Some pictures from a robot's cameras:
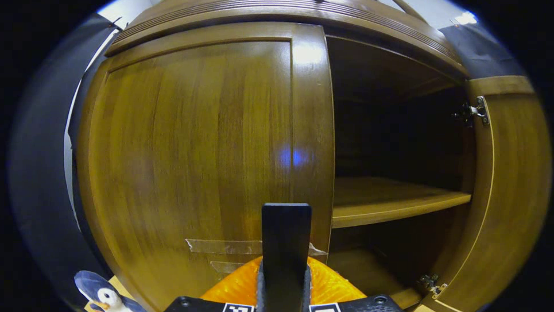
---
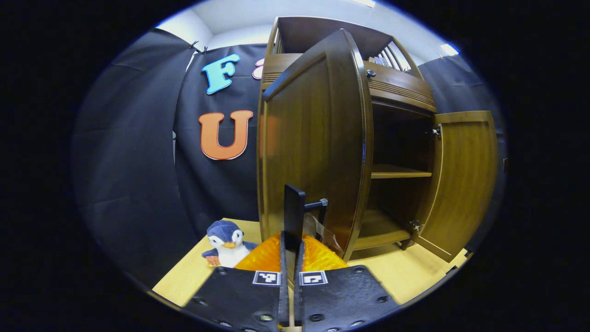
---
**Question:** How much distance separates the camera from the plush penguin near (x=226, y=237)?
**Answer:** 311 millimeters

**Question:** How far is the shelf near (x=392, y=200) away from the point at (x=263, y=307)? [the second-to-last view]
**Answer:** 193 millimeters

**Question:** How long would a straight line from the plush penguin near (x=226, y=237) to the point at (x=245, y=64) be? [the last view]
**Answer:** 971 millimeters

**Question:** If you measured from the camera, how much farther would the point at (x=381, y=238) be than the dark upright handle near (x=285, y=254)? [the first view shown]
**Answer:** 297 millimeters

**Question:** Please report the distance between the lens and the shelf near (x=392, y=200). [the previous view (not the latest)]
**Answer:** 182 millimeters

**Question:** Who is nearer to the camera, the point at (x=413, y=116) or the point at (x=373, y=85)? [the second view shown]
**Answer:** The point at (x=373, y=85)

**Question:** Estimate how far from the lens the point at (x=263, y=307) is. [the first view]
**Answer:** 60 millimeters

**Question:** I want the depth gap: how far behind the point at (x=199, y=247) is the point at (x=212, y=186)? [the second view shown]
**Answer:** 322 millimeters

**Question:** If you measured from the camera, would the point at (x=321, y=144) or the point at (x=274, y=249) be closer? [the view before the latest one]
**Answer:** The point at (x=274, y=249)

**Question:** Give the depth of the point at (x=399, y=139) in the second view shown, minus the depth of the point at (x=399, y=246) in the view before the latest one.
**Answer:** 189 millimeters

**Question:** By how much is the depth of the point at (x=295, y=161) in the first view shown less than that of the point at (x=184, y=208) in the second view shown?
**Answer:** 492 millimeters

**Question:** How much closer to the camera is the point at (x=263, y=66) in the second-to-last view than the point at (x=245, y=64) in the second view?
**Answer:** 505 millimeters

